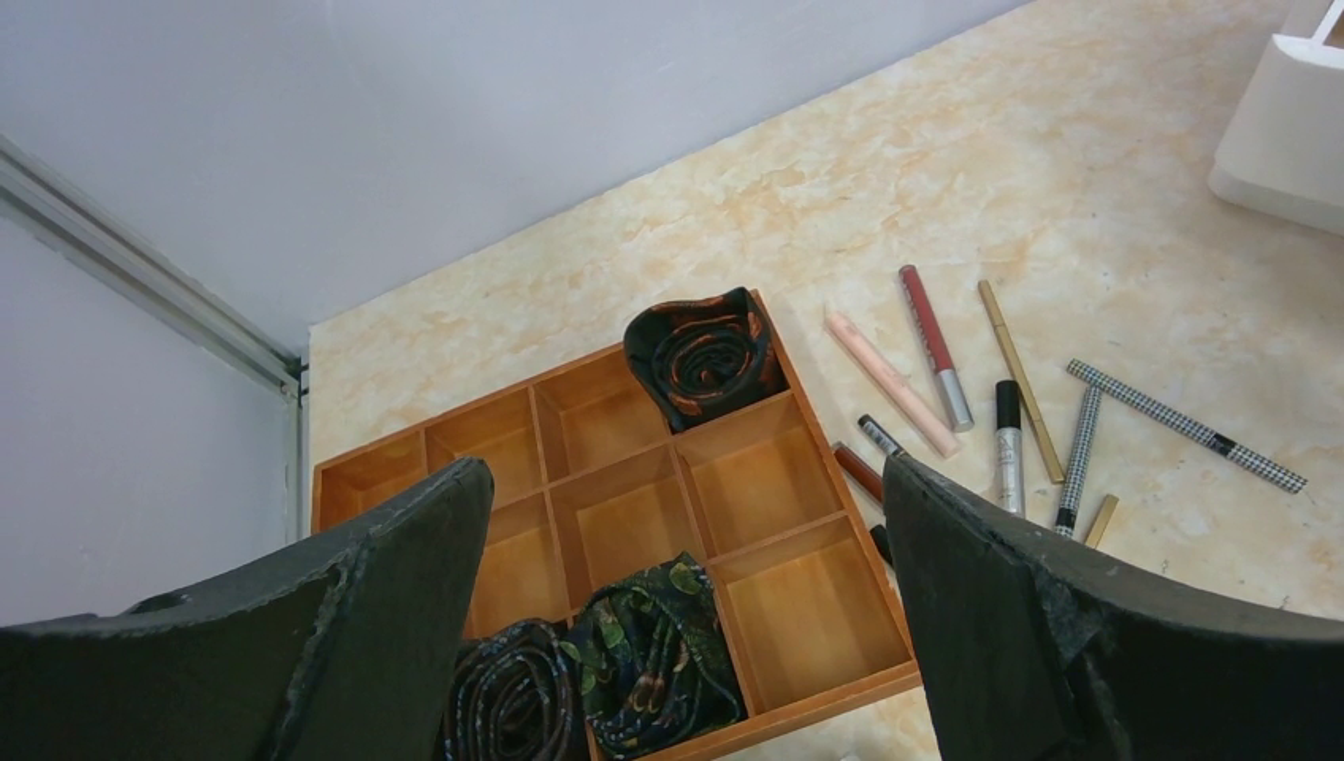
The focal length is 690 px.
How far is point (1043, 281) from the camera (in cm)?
47.1
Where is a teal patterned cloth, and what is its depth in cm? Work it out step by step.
Pixel: (645, 646)
Edges: (581, 683), (721, 634)
Apparent size = sqrt((721 - 581)^2 + (683 - 634)^2) = 148 px
True size: about 7.6 cm
Depth = focal length * true size / apparent size = 690 * 7.6 / 148 = 35.4 cm
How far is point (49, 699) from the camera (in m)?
0.05
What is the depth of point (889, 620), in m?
0.37
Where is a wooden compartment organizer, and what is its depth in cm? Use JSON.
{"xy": [618, 492], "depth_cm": 46.3}
